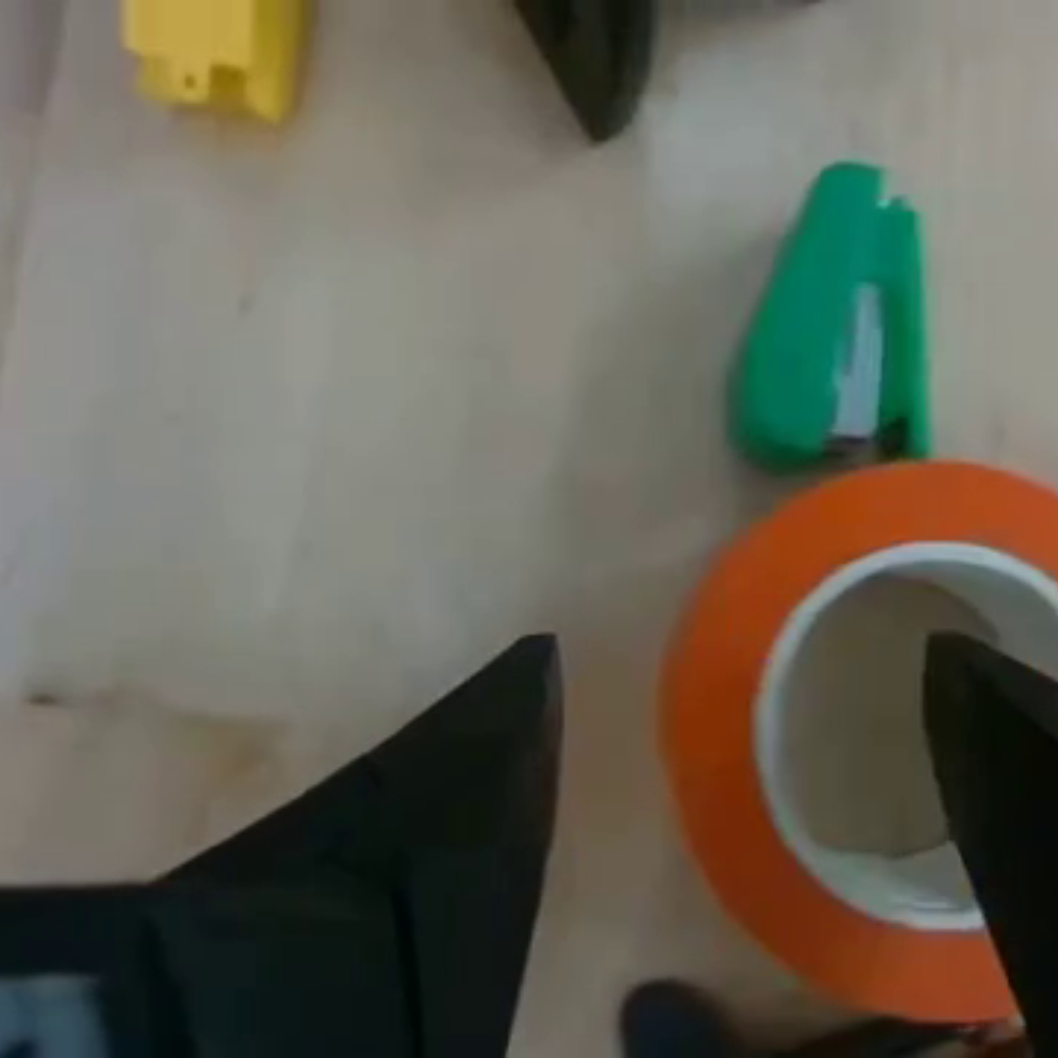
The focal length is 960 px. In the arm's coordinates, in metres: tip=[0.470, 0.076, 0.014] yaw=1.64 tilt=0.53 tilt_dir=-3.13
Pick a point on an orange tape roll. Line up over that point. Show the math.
Orange tape roll: pixel (871, 924)
Where the gripper would land: (764, 691)
Error right in the picture ≈ 0.011 m
Error up in the picture ≈ -0.025 m
Picture right, in the arm's axes = (cos(yaw), sin(yaw)) = (cos(1.64), sin(1.64)) = (-0.069, 0.998)
Picture up, in the arm's axes = (-sin(yaw), cos(yaw)) = (-0.998, -0.069)
Move = error right × picture right + error up × picture up = 0.011 × (-0.069, 0.998) + (-0.025) × (-0.998, -0.069) = (0.024, 0.013) m
New position = tip + move = (0.470, 0.076) + (0.024, 0.013) = (0.494, 0.089) m
Length of the move = √(0.024² + 0.013²) = 0.027 m
Lined up already (within 0.02 m)? 0.027 ≥ 0.02, so no
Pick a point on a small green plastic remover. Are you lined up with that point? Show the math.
Small green plastic remover: pixel (833, 357)
Where the gripper would land: (764, 691)
Error right in the picture ≈ 0.010 m
Error up in the picture ≈ 0.041 m
Picture right, in the arm's axes = (cos(yaw), sin(yaw)) = (cos(1.64), sin(1.64)) = (-0.069, 0.998)
Picture up, in the arm's axes = (-sin(yaw), cos(yaw)) = (-0.998, -0.069)
Move = error right × picture right + error up × picture up = 0.010 × (-0.069, 0.998) + 0.041 × (-0.998, -0.069) = (-0.042, 0.007) m
New position = tip + move = (0.470, 0.076) + (-0.042, 0.007) = (0.428, 0.083) m
Length of the move = √((-0.042)² + 0.007²) = 0.043 m
Lined up (within 0.02 m)? 0.043 ≥ 0.02, so no
